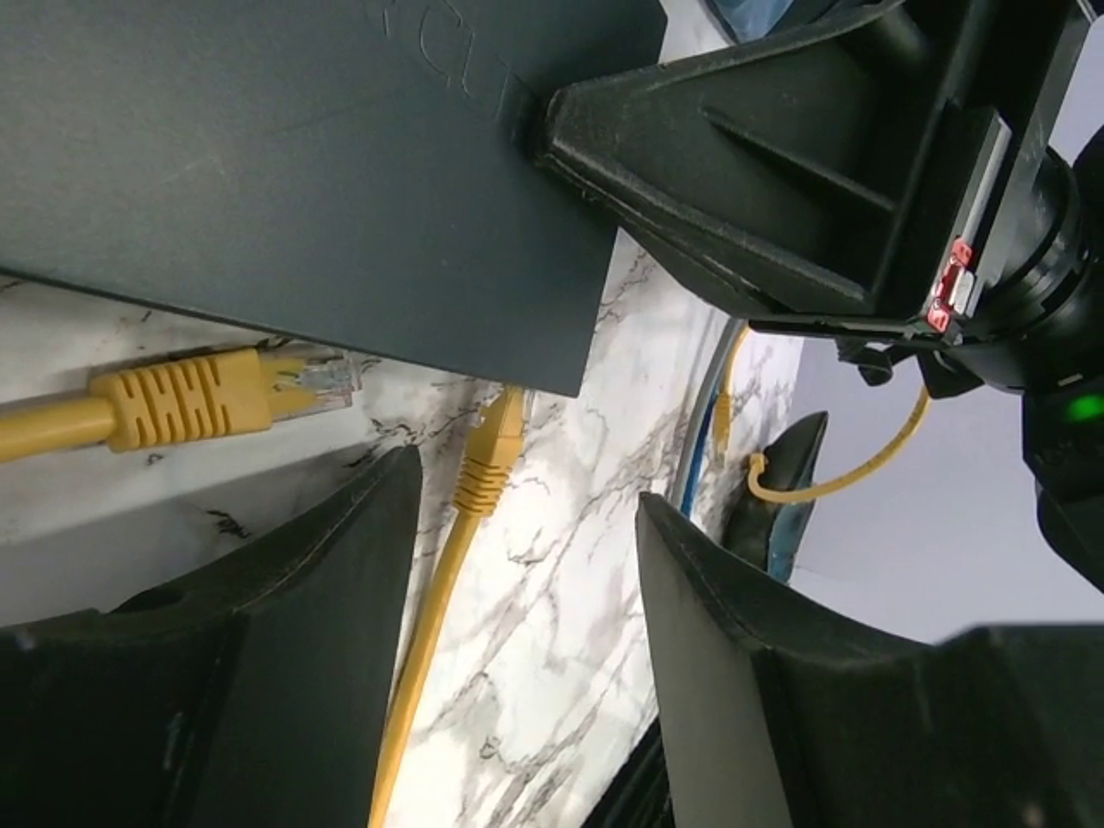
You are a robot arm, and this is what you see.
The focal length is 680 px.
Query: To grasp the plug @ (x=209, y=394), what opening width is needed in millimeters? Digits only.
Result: 12
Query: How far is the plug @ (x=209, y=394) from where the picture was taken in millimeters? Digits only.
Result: 100
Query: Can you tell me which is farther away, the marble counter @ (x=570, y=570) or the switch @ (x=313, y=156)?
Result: marble counter
